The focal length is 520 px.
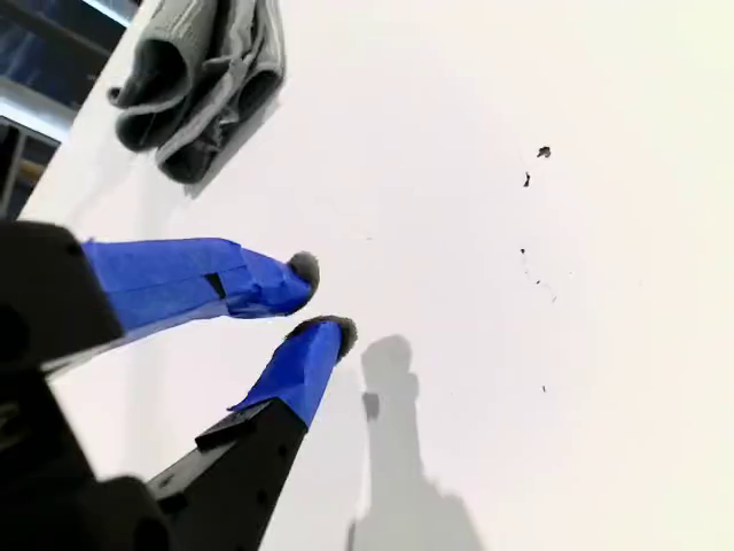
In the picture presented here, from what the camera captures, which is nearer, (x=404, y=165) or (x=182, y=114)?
(x=404, y=165)

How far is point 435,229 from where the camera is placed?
0.167 meters

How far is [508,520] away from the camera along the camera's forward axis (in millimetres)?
121

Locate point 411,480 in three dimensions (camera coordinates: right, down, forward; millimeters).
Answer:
(11, 57, 143)

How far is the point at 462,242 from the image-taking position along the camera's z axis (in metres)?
0.157

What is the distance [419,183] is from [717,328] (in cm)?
10.1

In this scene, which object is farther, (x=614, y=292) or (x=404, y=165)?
(x=404, y=165)

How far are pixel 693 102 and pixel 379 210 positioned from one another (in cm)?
10.0

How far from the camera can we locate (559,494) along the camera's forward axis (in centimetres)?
11.6

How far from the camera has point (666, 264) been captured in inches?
4.51

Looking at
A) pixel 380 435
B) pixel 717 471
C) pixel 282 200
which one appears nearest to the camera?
pixel 717 471

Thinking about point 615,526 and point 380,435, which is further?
point 380,435

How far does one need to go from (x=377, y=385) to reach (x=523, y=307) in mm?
53

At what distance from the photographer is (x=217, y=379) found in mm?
222

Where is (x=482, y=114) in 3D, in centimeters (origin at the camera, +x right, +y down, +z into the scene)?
(3.6, -5.2, 16.9)

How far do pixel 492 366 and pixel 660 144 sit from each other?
2.67 inches

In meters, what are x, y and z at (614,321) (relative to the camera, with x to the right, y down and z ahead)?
(0.055, 0.011, 0.119)

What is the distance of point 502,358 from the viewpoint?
5.34 inches

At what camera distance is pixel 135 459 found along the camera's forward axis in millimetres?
247

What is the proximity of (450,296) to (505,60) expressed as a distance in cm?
8.0

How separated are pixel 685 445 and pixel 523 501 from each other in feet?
0.122

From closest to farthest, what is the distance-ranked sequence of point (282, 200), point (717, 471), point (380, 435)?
point (717, 471) → point (380, 435) → point (282, 200)

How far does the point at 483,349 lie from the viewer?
0.141m
